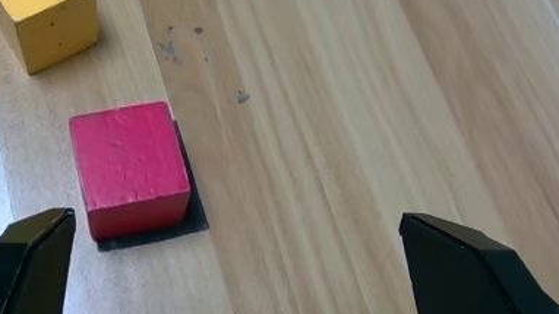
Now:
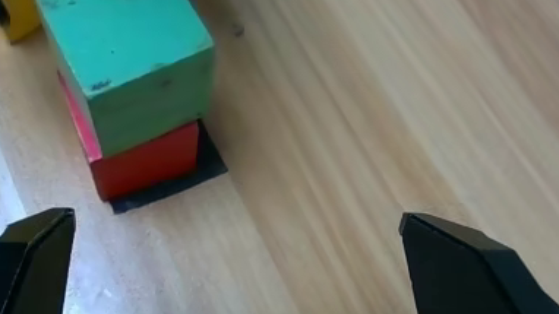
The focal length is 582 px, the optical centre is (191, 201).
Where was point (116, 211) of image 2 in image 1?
[100, 248]
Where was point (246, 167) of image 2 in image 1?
[226, 228]
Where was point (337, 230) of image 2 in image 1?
[298, 299]
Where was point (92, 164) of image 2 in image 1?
[86, 209]
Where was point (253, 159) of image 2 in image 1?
[234, 221]
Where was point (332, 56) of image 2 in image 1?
[322, 136]
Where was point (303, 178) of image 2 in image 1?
[276, 247]
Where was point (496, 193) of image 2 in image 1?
hidden
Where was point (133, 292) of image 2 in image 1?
out of view
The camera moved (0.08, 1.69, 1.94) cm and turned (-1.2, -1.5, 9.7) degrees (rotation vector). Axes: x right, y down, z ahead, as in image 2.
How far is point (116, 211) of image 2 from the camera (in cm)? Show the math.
In image 1: (100, 248)
Lens distortion: small
With the camera's turn undone = (100, 248) rotated by (1.2, 1.5, -9.7) degrees = (124, 249)
Parallax in y = 249 - 211 = 38 px
Pixels from centre = 249 - 201 = 48 px
Depth = (focal length * move down - pixels from centre * move ahead) / parallax = (582 * 1.69 - 48 * 1.94) / 38 = (983.58 - 93.12) / 38 = 890.46 / 38 = 23.4 cm
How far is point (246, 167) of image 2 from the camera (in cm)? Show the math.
In image 1: (226, 228)
Lens distortion: small
With the camera's turn undone = (226, 228) rotated by (1.2, 1.5, -9.7) degrees = (244, 208)
Parallax in y = 208 - 167 = 41 px
Pixels from centre = 208 - 201 = 7 px
Depth = (focal length * move down - pixels from centre * move ahead) / parallax = (582 * 1.69 - 7 * 1.94) / 41 = (983.58 - 13.58) / 41 = 970 / 41 = 23.7 cm
